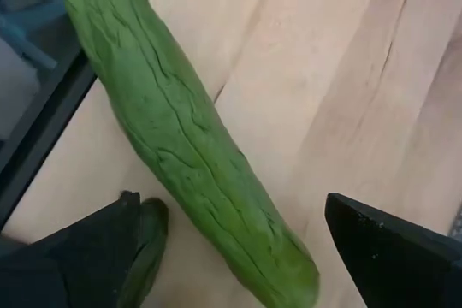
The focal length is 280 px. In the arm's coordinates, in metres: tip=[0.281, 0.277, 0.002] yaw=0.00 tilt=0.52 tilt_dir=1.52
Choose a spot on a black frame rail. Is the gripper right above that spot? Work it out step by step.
Black frame rail: pixel (26, 162)
Where the gripper would land: (239, 202)
Error right in the picture ≈ -0.092 m
Error up in the picture ≈ 0.017 m
Picture right, in the arm's axes = (cos(yaw), sin(yaw)) = (cos(0.00), sin(0.00)) = (1.000, 0.000)
Picture up, in the arm's axes = (-sin(yaw), cos(yaw)) = (0.000, 1.000)
Move = error right × picture right + error up × picture up = -0.092 × (1.000, 0.000) + 0.017 × (0.000, 1.000) = (-0.092, 0.017) m
New position = tip + move = (0.281, 0.277) + (-0.092, 0.017) = (0.189, 0.294) m
Length of the move = √((-0.092)² + 0.017²) = 0.094 m
Lined up (within 0.02 m)? 0.094 ≥ 0.02, so no
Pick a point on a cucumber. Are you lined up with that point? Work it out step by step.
Cucumber: pixel (189, 145)
Where the gripper would land: (239, 202)
Error right in the picture ≈ -0.019 m
Error up in the picture ≈ 0.020 m
Picture right, in the arm's axes = (cos(yaw), sin(yaw)) = (cos(0.00), sin(0.00)) = (1.000, 0.000)
Picture up, in the arm's axes = (-sin(yaw), cos(yaw)) = (0.000, 1.000)
Move = error right × picture right + error up × picture up = -0.019 × (1.000, 0.000) + 0.020 × (0.000, 1.000) = (-0.019, 0.020) m
New position = tip + move = (0.281, 0.277) + (-0.019, 0.020) = (0.262, 0.297) m
Length of the move = √((-0.019)² + 0.020²) = 0.028 m
Lined up (within 0.02 m)? 0.028 ≥ 0.02, so no
